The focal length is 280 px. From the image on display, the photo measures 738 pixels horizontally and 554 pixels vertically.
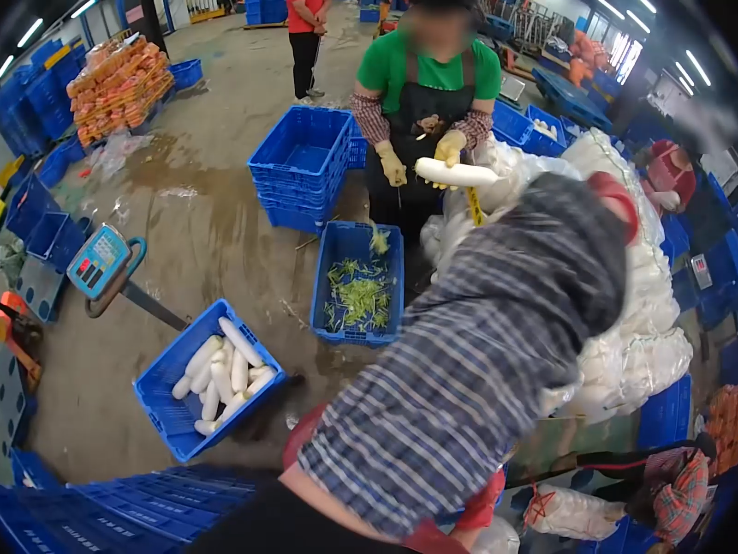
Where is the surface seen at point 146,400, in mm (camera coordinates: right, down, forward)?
(-884, 494, 787)

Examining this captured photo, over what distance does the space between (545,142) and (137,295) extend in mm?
3332

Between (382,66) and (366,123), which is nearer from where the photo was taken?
(382,66)

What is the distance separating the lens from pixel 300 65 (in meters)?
2.08

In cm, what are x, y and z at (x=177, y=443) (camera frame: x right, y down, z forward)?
(-75.3, 66.3, 78.2)

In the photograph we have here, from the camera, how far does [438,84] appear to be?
2.245ft

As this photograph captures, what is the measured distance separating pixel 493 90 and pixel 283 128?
1290mm

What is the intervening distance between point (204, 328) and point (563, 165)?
1.47 meters

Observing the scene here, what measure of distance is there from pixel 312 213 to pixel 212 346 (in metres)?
0.89

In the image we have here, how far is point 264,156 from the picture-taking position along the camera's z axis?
139.3 centimetres

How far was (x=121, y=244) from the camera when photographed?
2.185 ft

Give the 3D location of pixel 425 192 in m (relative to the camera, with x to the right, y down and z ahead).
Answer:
(0.278, -0.416, 1.338)

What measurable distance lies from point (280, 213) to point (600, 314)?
168.3 centimetres

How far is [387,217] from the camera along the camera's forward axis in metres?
1.42

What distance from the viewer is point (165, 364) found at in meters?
0.93

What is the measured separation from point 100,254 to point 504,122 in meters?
2.12

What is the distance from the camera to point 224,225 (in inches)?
69.42

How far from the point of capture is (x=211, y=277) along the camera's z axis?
1588 mm

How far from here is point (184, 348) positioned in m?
0.96

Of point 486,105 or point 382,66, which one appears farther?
point 486,105
